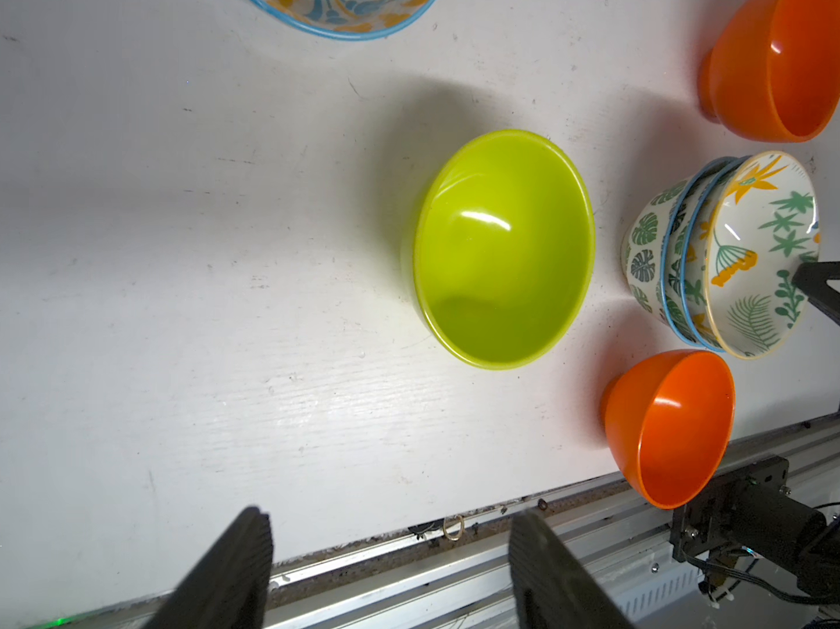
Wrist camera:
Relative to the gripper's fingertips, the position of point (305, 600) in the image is lower.
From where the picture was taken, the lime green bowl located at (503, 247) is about 24.0 centimetres away.
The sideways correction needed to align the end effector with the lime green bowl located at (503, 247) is 6.7 centimetres right.
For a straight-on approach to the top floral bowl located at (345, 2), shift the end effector 2.4 centimetres left and 12.6 centimetres up.
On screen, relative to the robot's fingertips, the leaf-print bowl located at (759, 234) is higher.
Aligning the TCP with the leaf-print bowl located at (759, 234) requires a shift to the right.
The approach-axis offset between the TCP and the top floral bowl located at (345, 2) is 17.0 centimetres.
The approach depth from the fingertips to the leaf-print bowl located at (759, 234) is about 20.5 centimetres.
